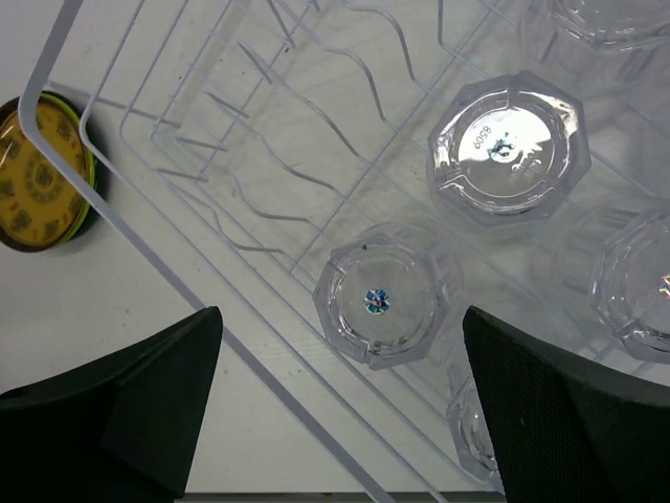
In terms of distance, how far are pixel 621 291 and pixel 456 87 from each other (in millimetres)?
178

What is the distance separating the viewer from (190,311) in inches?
14.84

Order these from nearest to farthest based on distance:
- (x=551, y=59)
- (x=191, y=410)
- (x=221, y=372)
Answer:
(x=191, y=410) → (x=551, y=59) → (x=221, y=372)

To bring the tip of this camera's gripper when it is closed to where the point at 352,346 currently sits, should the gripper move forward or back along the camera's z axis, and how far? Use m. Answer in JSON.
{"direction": "forward", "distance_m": 0.054}

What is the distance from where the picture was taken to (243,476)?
14.71 inches

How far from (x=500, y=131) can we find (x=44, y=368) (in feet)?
1.70

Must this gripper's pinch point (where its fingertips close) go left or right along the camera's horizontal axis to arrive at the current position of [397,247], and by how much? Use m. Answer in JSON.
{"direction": "right", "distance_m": 0.027}

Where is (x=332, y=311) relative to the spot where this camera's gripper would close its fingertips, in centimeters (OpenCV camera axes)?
(-0.4, 0.9, 5.6)

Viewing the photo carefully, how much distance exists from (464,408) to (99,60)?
0.43 metres

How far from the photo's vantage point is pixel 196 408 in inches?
4.94

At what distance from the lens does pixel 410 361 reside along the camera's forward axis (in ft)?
0.64

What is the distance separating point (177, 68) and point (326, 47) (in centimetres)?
14.2

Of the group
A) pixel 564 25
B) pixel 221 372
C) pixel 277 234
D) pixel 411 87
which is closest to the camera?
pixel 564 25

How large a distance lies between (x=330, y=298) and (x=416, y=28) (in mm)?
207

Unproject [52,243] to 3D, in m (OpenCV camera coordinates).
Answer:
(-0.277, -0.014, 0.388)

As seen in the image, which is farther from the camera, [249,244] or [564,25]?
[249,244]

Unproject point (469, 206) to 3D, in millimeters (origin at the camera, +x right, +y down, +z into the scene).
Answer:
(56, -23, 182)

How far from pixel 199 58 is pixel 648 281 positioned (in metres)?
0.36

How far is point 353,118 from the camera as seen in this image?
309 mm

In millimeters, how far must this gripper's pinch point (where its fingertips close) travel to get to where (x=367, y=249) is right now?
54

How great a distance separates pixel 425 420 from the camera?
31.2 centimetres

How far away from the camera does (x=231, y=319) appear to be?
0.36 m

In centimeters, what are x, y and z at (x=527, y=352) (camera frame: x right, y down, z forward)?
(4.6, 2.4, 10.2)

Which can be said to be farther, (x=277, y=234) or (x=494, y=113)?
(x=277, y=234)

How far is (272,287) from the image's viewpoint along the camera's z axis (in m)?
0.34

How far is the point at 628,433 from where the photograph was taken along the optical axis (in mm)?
66

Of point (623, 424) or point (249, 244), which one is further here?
point (249, 244)
